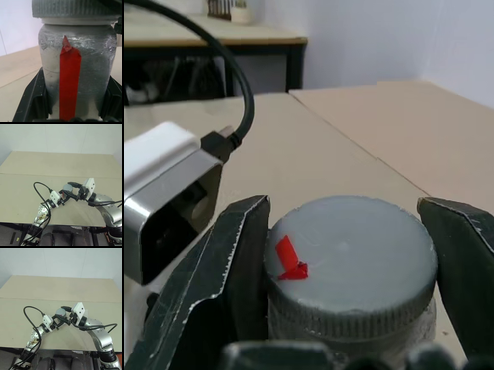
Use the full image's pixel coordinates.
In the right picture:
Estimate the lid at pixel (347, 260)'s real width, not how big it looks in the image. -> About 1.6 inches.
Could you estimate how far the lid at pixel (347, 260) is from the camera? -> About 3.2 inches.
